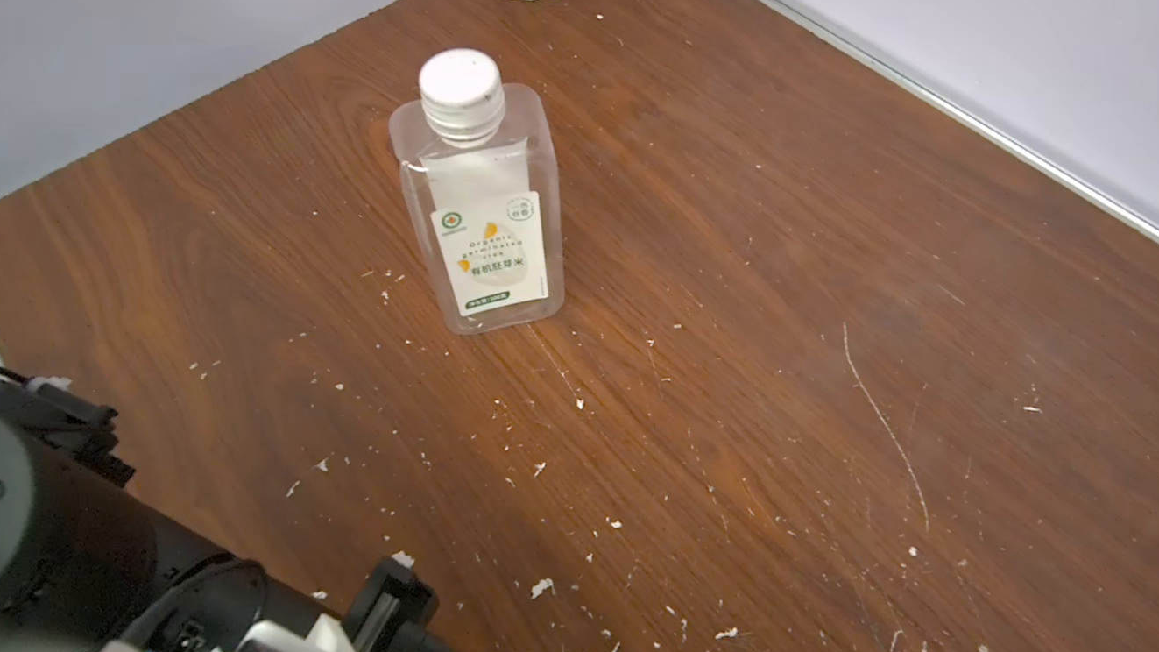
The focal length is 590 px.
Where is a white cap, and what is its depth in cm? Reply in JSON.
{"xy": [462, 89], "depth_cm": 28.4}
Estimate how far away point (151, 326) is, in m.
0.417
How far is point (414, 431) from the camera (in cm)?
38.2
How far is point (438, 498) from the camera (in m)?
0.362
